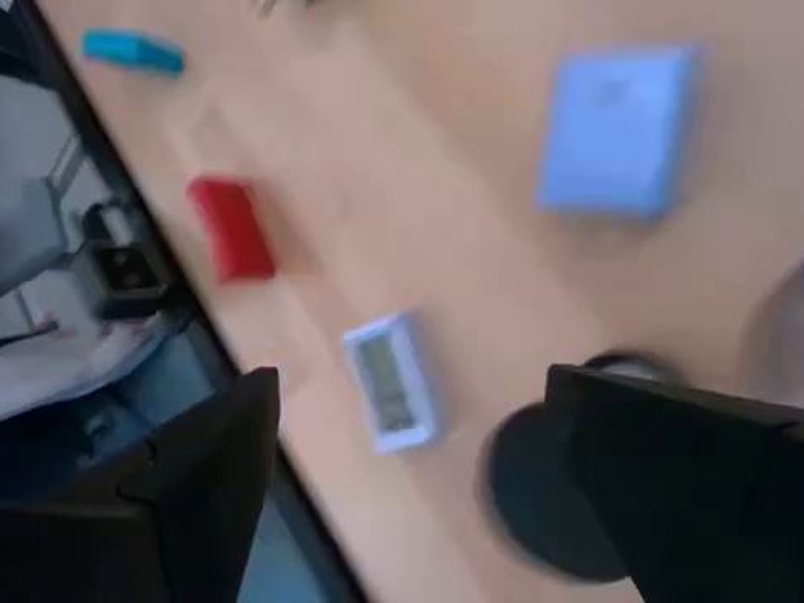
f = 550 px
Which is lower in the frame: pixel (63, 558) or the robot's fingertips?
Pixel (63, 558)

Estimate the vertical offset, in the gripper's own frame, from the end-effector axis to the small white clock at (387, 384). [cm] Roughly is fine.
Down: 8 cm

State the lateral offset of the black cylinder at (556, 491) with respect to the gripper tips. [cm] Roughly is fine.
Right: 4 cm

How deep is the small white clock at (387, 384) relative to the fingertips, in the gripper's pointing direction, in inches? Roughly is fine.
6 in

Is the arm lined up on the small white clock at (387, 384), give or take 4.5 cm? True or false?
False

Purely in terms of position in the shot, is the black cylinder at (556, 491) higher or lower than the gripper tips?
Lower

